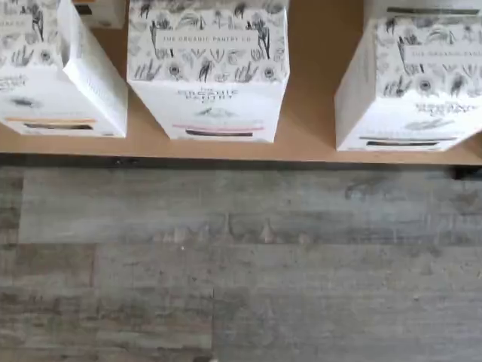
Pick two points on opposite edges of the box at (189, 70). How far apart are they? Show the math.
Actual size ≈ 12.1 cm
Edges: (128, 70), (288, 71)
Size in the image = √((288 − 128)² + (71 − 70)²) = 160 px
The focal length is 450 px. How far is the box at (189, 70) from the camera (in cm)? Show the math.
Depth = focal length × actual size / size in the image = 450 × 12.1 / 160 = 34.0 cm
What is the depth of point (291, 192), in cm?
58.2
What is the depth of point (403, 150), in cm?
50.2
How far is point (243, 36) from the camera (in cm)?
34.1
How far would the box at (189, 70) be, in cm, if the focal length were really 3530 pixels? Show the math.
Depth = focal length × actual size / size in the image = 3530 × 12.1 / 160 = 267.0 cm
